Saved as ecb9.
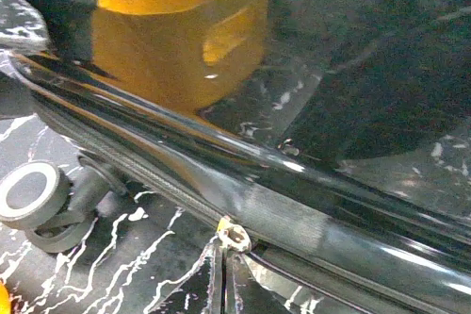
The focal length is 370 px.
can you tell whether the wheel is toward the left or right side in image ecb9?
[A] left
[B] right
A
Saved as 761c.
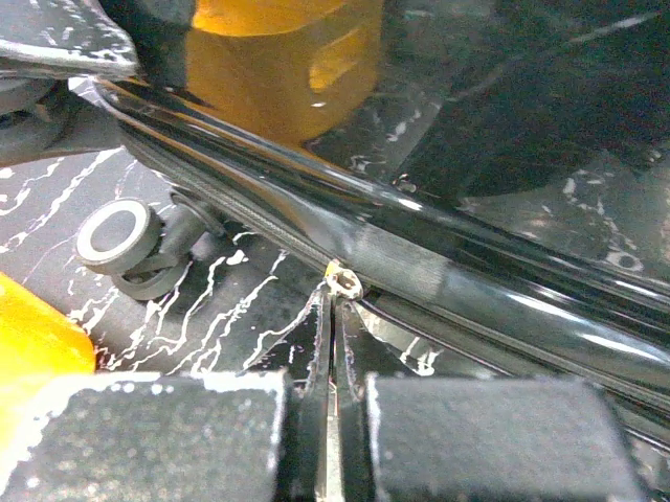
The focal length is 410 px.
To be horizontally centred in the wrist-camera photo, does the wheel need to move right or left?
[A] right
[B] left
A
